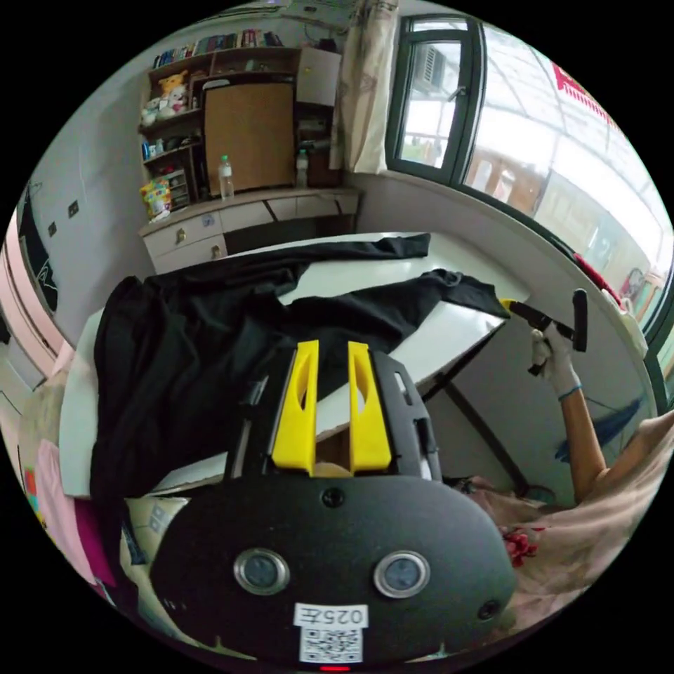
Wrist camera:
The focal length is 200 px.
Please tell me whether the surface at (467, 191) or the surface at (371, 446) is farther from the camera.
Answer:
The surface at (467, 191) sits farther back.
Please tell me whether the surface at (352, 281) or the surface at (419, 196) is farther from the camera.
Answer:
The surface at (419, 196) sits farther back.
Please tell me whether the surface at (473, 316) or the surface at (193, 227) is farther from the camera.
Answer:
The surface at (193, 227) sits farther back.
